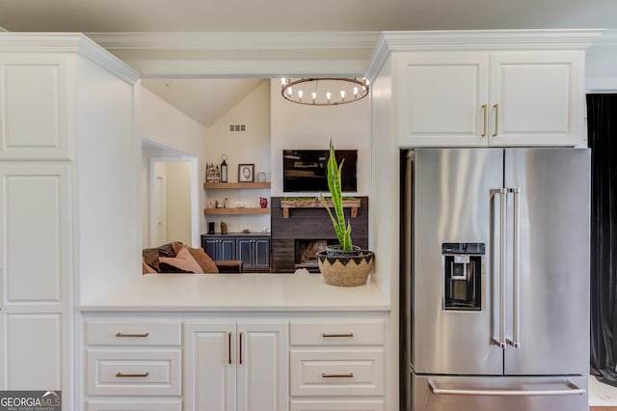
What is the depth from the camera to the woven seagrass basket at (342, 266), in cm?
208.2
